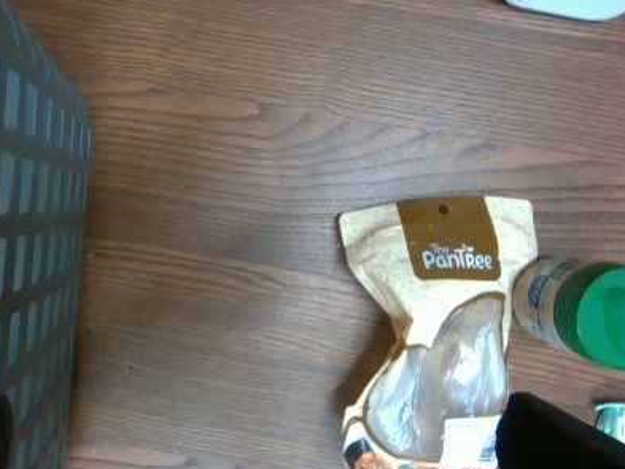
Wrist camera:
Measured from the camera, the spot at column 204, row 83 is 397 mm away.
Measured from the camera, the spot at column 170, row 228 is 397 mm away.
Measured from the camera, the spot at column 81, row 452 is 395 mm away.
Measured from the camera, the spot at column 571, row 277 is 359 mm away.
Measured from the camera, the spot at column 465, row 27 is 419 mm away.
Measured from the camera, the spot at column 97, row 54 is 386 mm away.
